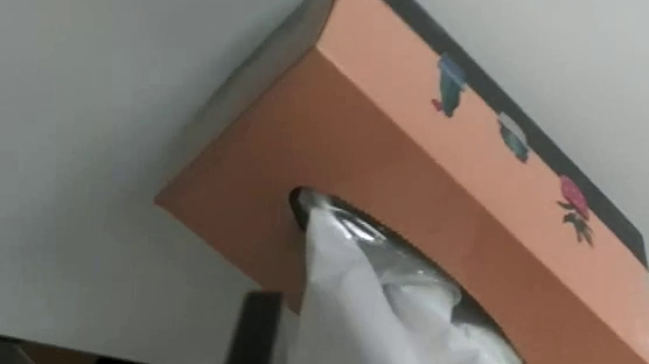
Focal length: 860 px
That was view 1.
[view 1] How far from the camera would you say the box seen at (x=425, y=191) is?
Maybe 14 inches.
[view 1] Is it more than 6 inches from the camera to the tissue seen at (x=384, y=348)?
Yes.
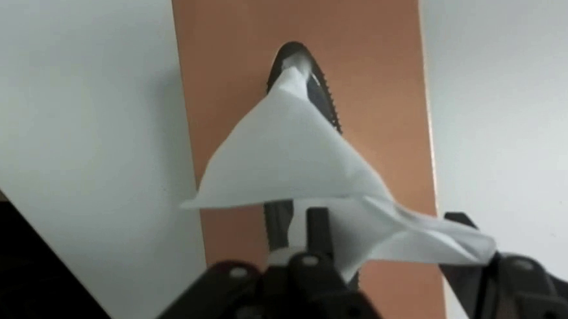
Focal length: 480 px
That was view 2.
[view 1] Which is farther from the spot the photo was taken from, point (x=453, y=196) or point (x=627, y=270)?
Looks like point (x=627, y=270).
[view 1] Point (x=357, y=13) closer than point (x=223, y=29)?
Yes.
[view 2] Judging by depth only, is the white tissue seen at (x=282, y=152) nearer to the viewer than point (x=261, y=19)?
Yes.
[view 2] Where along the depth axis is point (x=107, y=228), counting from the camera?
Maybe 15 inches.
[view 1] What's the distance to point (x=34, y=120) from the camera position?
The depth is 21 inches.
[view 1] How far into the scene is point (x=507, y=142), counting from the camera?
The depth is 16 inches.
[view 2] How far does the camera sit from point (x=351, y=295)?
4 inches or so.
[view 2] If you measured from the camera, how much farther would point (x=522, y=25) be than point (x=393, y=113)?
Roughly 4 inches.
